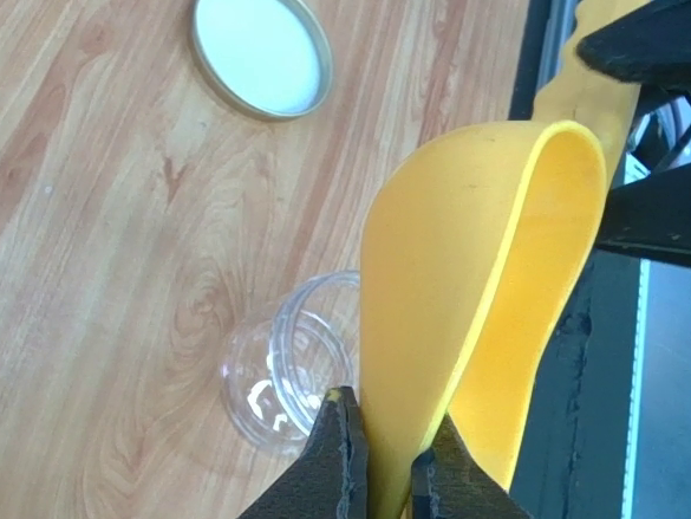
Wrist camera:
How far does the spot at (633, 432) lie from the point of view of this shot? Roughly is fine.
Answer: 0.53m
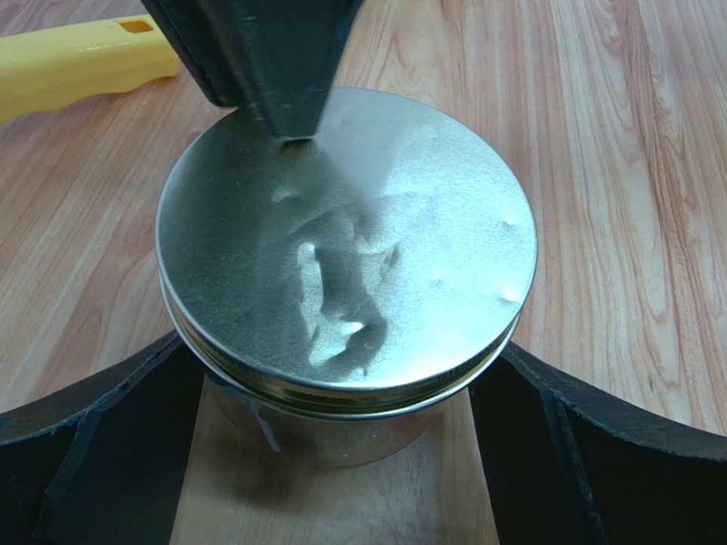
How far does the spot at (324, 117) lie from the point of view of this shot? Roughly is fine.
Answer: 0.12m
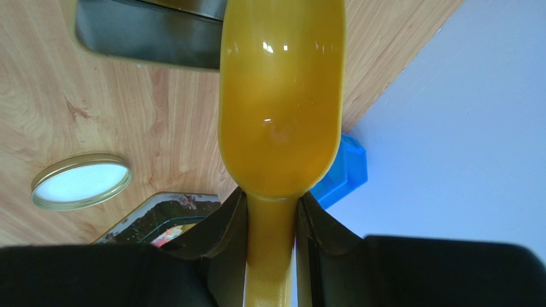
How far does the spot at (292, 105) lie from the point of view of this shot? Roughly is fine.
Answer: 0.11m
